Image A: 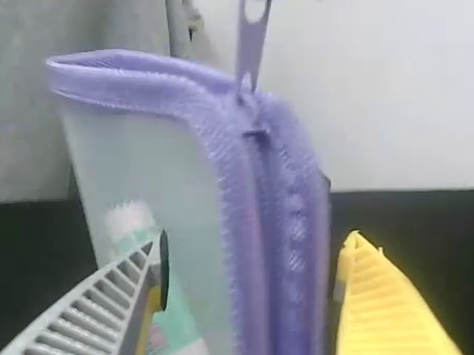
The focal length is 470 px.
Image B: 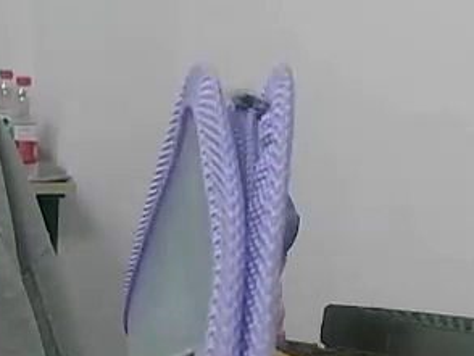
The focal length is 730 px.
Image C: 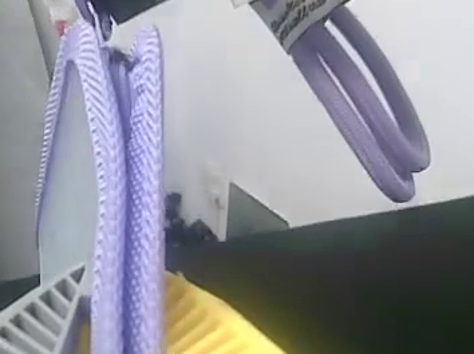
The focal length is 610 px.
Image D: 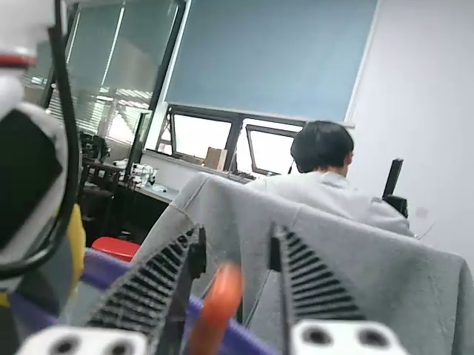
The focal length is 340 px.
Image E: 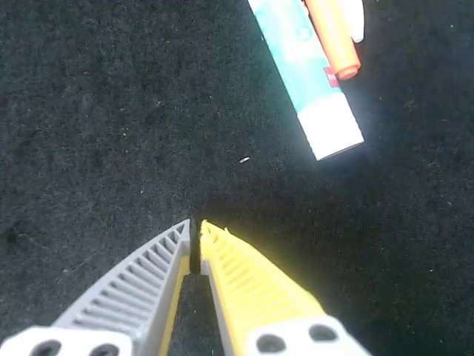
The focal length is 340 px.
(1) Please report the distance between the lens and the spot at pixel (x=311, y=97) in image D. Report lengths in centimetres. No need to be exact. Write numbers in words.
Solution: two hundred forty-one centimetres
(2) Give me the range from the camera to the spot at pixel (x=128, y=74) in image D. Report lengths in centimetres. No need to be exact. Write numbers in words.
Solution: three hundred twenty-three centimetres
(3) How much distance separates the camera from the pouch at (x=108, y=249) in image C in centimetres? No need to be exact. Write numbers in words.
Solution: eleven centimetres
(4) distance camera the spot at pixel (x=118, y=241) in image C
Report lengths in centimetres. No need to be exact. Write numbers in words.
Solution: eleven centimetres
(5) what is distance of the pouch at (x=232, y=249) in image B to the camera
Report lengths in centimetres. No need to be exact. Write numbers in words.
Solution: twelve centimetres
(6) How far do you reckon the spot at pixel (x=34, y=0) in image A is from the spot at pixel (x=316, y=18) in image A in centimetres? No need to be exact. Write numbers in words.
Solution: one hundred twelve centimetres
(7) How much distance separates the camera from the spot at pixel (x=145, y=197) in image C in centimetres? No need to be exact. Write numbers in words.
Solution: twelve centimetres
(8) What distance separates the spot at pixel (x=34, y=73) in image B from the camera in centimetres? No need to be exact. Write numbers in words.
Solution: two hundred eight centimetres
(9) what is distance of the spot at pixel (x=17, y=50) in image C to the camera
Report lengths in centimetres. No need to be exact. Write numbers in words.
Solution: fifty-six centimetres
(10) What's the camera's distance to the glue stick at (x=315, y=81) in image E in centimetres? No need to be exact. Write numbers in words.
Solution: thirteen centimetres
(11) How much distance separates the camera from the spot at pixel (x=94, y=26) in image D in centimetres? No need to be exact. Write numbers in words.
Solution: three hundred thirteen centimetres
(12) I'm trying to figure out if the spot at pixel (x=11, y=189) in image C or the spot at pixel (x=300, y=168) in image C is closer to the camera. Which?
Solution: the spot at pixel (x=11, y=189) in image C
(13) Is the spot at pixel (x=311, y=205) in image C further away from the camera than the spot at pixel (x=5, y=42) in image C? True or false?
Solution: true
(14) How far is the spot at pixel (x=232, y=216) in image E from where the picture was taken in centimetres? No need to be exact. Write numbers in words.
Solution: fourteen centimetres
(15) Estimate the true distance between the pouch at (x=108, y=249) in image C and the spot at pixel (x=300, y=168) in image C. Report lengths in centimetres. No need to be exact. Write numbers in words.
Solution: one hundred twenty-one centimetres
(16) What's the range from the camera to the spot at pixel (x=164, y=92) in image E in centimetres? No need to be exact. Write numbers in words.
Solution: fifteen centimetres
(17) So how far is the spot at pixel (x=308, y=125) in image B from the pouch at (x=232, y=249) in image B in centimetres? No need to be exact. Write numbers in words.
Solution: one hundred nineteen centimetres
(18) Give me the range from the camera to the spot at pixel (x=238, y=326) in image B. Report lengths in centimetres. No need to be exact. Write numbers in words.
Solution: eleven centimetres
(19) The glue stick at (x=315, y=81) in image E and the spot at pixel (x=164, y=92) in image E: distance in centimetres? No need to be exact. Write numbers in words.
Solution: six centimetres
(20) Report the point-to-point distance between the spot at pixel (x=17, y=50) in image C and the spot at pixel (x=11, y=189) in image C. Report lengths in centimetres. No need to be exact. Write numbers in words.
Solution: fourteen centimetres
